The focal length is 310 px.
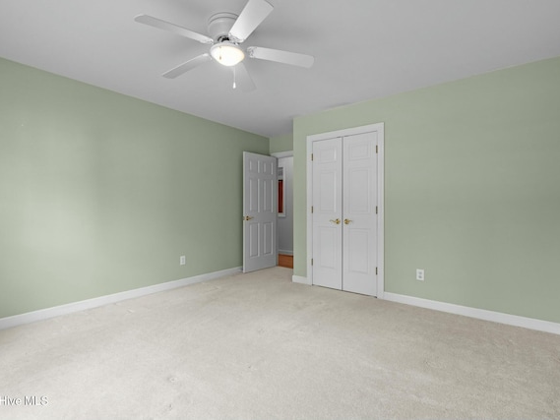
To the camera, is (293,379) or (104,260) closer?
(293,379)

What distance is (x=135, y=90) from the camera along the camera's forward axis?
3.47 m

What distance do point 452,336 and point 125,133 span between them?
3981 mm

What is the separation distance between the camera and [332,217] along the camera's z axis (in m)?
4.14

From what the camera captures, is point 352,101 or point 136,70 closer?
point 136,70

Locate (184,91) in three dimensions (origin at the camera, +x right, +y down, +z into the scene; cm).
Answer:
(-110, -136, 349)

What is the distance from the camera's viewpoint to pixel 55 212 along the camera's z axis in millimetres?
3034

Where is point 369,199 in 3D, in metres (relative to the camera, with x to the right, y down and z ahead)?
(1.10, -0.13, 3.80)

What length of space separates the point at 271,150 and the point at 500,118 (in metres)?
3.58

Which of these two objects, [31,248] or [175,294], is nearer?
[31,248]

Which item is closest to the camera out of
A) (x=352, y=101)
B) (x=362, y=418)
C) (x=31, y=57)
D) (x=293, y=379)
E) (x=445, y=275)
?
(x=362, y=418)

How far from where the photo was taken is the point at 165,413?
1621mm

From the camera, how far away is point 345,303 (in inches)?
138

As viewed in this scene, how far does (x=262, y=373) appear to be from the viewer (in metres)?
2.03

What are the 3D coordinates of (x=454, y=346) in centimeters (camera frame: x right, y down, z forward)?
(137, 108, 244)

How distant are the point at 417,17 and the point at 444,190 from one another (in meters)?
1.78

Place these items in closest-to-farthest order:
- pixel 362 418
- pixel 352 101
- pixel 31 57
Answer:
pixel 362 418, pixel 31 57, pixel 352 101

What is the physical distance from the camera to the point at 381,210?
3697 millimetres

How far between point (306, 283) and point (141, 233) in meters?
2.32

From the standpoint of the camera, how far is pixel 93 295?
10.9ft

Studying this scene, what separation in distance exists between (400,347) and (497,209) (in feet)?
5.49

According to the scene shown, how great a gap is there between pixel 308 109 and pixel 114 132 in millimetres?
2422

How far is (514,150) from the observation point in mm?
2897
